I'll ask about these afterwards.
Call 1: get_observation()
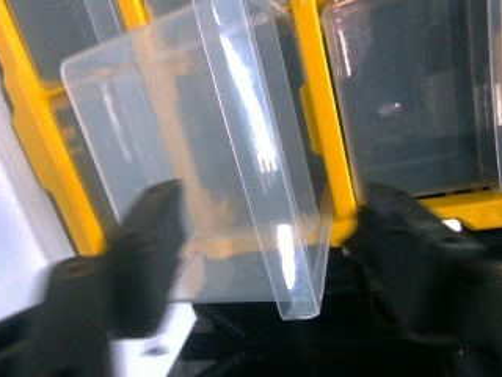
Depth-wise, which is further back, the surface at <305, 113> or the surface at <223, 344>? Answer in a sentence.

Out of the surface at <305, 113> and the surface at <223, 344>, the one further from the camera is the surface at <223, 344>.

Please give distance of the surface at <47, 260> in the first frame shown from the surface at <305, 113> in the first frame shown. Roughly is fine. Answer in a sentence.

Measured in 3D, the distance from the surface at <47, 260> in the first frame shown to the surface at <305, 113> in the first frame shown is 210 millimetres.

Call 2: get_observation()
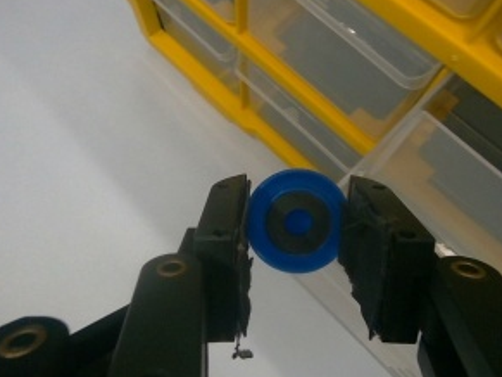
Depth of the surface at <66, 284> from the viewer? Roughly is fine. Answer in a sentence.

Measured from the camera, the surface at <66, 284> is 317 millimetres away.

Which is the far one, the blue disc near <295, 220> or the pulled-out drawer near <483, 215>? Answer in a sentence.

Of the blue disc near <295, 220> and the pulled-out drawer near <483, 215>, the more remote from the camera is the pulled-out drawer.

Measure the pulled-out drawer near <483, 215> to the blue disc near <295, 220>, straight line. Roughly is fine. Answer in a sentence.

The direct distance between the pulled-out drawer near <483, 215> and the blue disc near <295, 220> works out to 149 millimetres.

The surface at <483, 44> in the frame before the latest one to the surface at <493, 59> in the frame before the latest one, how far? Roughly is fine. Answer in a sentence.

distance from the surface at <483, 44> in the frame before the latest one to the surface at <493, 59> in the frame before the latest one is roughly 8 millimetres

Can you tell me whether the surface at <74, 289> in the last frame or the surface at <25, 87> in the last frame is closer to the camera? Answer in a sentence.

In the comparison between the surface at <74, 289> in the last frame and the surface at <25, 87> in the last frame, the closer to the camera is the surface at <74, 289> in the last frame.

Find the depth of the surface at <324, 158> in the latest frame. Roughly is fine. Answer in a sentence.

In camera coordinates, the surface at <324, 158> in the latest frame has a depth of 287 millimetres.

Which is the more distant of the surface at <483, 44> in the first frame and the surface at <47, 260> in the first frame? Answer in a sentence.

Comparing the surface at <483, 44> in the first frame with the surface at <47, 260> in the first frame, the object at greater depth is the surface at <47, 260> in the first frame.

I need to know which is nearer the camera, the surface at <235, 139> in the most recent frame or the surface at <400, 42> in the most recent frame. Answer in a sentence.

Checking the surface at <235, 139> in the most recent frame against the surface at <400, 42> in the most recent frame, the one with less depth is the surface at <400, 42> in the most recent frame.

